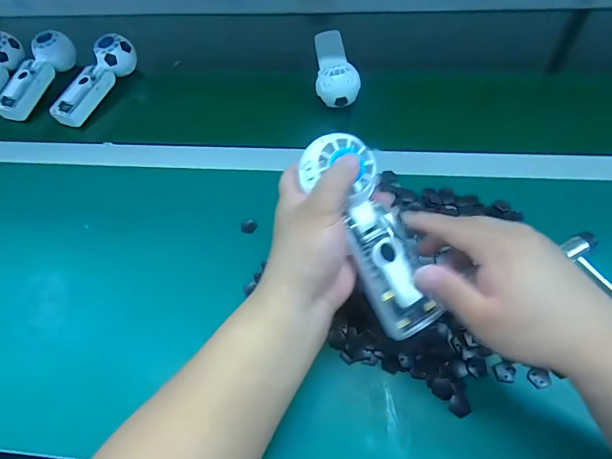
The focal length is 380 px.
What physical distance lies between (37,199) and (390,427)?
511mm

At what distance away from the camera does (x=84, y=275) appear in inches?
19.26

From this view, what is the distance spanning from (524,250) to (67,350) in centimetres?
49.2

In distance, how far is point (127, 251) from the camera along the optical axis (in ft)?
1.78

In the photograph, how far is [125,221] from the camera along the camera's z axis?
552 millimetres

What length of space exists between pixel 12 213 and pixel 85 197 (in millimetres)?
89

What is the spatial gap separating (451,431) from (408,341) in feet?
0.28

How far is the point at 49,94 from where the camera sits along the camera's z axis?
0.62 metres

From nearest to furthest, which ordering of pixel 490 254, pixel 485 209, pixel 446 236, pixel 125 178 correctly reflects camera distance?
pixel 490 254, pixel 446 236, pixel 485 209, pixel 125 178

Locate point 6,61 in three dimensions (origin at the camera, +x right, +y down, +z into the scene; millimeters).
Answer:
(-507, -284, 644)

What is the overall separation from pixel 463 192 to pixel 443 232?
210mm

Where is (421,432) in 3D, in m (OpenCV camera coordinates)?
(0.105, 0.185, 0.348)

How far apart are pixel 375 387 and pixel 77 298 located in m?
0.37

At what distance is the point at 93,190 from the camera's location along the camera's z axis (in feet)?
1.73

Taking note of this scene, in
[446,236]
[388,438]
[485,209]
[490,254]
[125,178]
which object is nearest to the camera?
[490,254]

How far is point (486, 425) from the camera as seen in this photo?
35.0cm

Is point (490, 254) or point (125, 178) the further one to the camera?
point (125, 178)

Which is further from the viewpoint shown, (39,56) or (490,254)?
(39,56)

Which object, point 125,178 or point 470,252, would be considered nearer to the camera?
point 470,252

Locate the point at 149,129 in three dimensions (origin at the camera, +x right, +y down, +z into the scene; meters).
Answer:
(-0.261, -0.167, 0.634)

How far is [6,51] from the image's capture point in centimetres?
64.1

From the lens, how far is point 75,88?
1.909 ft

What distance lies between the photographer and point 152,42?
79.3cm
